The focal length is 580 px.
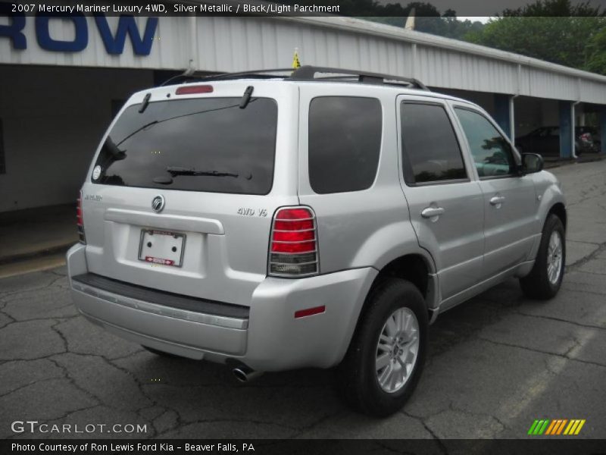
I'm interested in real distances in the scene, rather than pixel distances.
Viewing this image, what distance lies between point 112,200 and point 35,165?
10.9 metres

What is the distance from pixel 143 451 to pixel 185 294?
33.3 inches

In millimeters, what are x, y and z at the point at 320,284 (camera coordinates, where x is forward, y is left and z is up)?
(2863, -84, -280)

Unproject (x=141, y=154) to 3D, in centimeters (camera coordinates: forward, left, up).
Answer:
(342, 95, 43)

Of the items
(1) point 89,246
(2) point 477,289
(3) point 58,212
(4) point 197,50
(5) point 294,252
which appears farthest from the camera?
(3) point 58,212

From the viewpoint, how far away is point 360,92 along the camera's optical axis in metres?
3.40

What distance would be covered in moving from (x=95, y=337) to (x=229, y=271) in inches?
94.0

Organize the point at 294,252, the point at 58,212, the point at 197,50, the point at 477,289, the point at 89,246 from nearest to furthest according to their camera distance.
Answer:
the point at 294,252 < the point at 89,246 < the point at 477,289 < the point at 197,50 < the point at 58,212

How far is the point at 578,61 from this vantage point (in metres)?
62.2

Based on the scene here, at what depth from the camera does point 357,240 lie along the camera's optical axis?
3.09 meters

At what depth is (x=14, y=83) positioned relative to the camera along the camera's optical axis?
492 inches

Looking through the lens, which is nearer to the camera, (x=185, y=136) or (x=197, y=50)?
(x=185, y=136)

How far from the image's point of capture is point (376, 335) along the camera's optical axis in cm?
319

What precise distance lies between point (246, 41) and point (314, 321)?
919 centimetres

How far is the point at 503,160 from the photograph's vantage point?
4.77m

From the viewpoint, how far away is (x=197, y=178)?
3113mm

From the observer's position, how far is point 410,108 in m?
3.76

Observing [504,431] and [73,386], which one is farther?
[73,386]

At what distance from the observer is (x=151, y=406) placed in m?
3.54

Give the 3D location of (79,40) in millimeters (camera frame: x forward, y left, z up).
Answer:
(8711, 3326, 2784)

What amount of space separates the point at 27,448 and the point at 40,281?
4196mm

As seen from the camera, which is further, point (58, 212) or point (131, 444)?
point (58, 212)

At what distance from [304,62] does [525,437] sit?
10.6 metres
